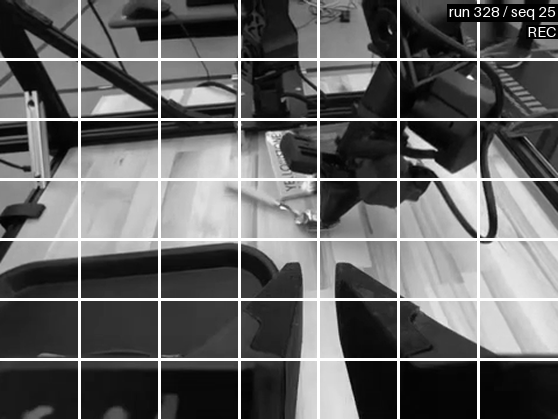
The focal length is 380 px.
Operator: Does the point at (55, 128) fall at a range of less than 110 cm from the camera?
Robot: yes
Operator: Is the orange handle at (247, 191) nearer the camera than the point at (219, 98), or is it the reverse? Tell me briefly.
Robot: The orange handle at (247, 191) is nearer the lens.
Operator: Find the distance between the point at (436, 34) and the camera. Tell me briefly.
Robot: The point at (436, 34) sits about 31.5 cm away.
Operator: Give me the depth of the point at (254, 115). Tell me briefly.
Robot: Its depth is about 65.7 cm.
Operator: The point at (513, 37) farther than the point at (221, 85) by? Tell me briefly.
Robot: About 229.5 cm further away.
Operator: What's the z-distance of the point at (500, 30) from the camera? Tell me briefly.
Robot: Somewhere near 318.8 cm.
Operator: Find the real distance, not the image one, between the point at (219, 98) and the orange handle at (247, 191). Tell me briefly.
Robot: 29.0 cm or so.
